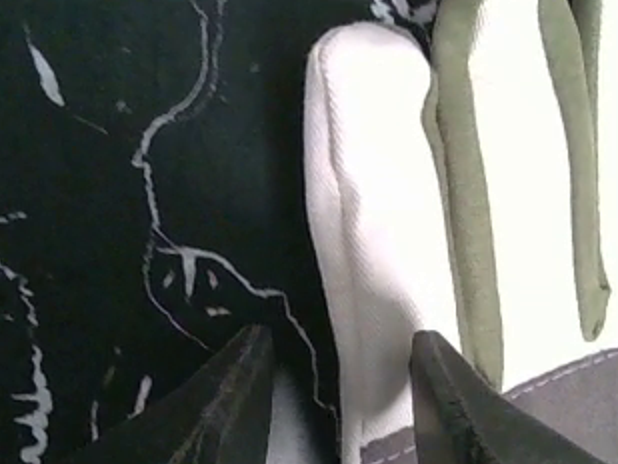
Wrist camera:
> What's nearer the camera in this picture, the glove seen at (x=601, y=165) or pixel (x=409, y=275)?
Pixel (x=409, y=275) is closest.
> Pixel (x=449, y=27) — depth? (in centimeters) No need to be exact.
Maybe 15 centimeters.
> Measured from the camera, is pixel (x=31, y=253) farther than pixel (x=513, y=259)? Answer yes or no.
No
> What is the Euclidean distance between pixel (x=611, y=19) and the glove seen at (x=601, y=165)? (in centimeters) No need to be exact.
Somewhere around 3 centimeters.
